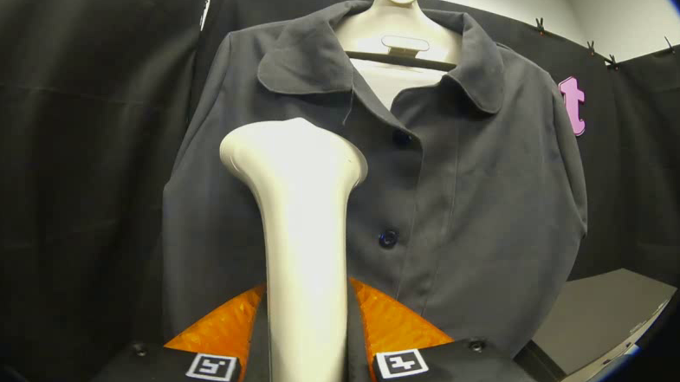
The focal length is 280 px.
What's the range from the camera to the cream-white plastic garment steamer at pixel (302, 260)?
11.7 cm.

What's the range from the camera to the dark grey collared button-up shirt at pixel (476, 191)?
24.4 cm.

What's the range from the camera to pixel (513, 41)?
91.3 cm.

